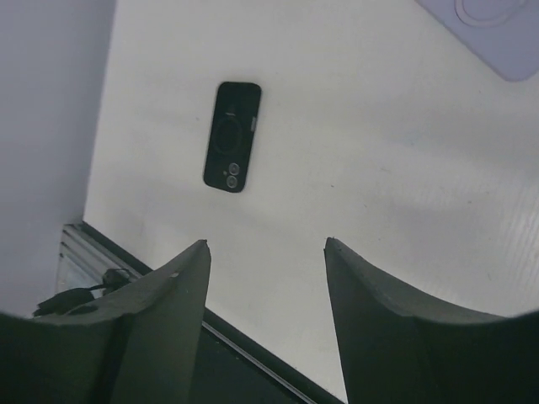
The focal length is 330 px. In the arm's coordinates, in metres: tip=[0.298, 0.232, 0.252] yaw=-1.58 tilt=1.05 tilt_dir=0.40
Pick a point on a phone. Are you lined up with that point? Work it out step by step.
Phone: pixel (238, 98)
Going straight down, the gripper lands at: (398, 229)
Offset right in the image ≈ -0.201 m
Offset up in the image ≈ 0.175 m
Image right, in the arm's axes = (cos(yaw), sin(yaw)) = (cos(-1.58), sin(-1.58)) = (-0.009, -1.000)
Image up, in the arm's axes = (-sin(yaw), cos(yaw)) = (1.000, -0.009)
Move = offset right × image right + offset up × image up = -0.201 × (-0.009, -1.000) + 0.175 × (1.000, -0.009) = (0.177, 0.199) m
Goal = tip + move = (0.298, 0.232) + (0.177, 0.199) = (0.475, 0.431) m
Length of the move = √(0.177² + 0.199²) = 0.266 m
Lined up (within 0.02 m)? 0.266 ≥ 0.02, so no
